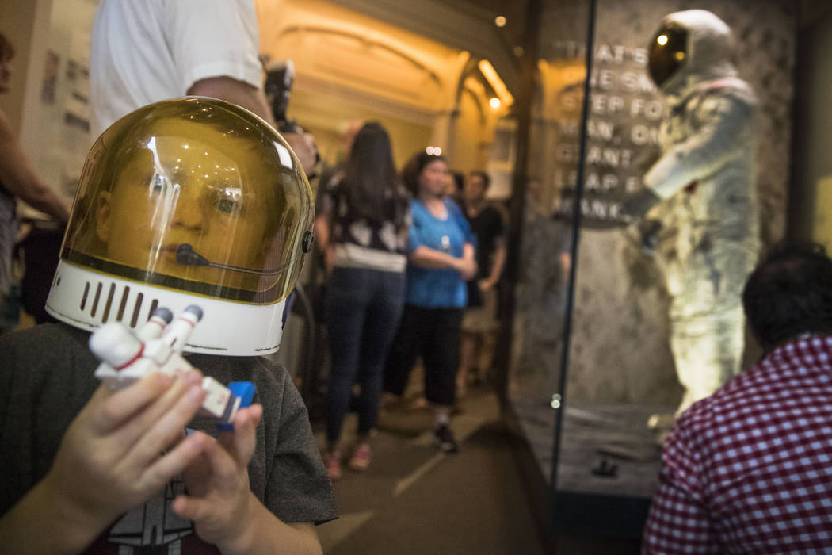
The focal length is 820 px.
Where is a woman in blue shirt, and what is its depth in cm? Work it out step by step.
Location: (432, 292)
Edges: (434, 157), (434, 442)
Apparent span = 442 - 157 = 285 px
Physical span ≈ 157.2 cm
Distance = focal length · physical span / apparent span = 820 · 157.2 / 285 = 452.3 cm
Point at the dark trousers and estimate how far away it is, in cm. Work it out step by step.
Location: (360, 339)
Edges: (336, 441), (369, 269)
Apparent span = √((369 - 336)² + (441 - 269)²) = 175 px
Physical span ≈ 81.7 cm
Distance = focal length · physical span / apparent span = 820 · 81.7 / 175 = 382.8 cm
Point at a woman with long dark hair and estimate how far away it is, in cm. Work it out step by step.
Location: (362, 282)
Edges: (349, 467), (372, 122)
Apparent span = √((372 - 349)² + (467 - 122)²) = 346 px
Physical span ≈ 161.3 cm
Distance = focal length · physical span / apparent span = 820 · 161.3 / 346 = 382.3 cm
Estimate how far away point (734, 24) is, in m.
3.64
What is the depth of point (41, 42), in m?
3.15
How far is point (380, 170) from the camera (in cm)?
382.9
